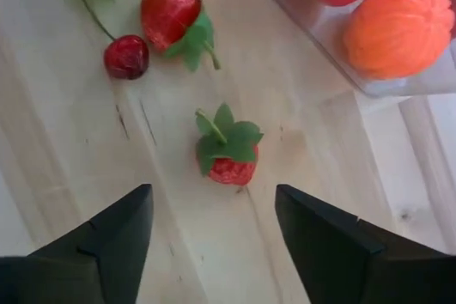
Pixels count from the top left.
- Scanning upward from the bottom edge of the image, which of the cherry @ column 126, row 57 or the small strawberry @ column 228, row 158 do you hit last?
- the cherry
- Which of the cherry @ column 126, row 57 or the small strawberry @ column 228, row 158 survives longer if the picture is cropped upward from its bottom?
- the cherry
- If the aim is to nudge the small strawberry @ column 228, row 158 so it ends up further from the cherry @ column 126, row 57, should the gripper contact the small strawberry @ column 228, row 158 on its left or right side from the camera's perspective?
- left
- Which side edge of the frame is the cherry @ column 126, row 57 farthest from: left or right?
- right
